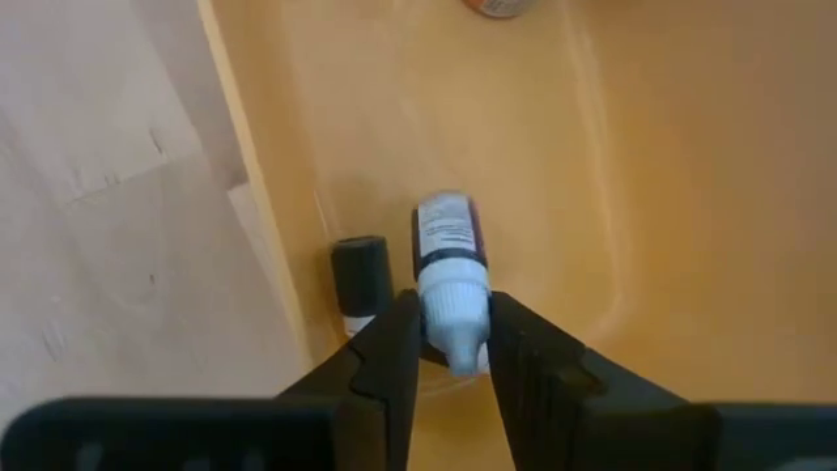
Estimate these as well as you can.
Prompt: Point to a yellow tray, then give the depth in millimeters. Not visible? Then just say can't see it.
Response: (680, 196), 153 mm

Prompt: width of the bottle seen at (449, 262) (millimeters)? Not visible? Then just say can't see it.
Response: 17

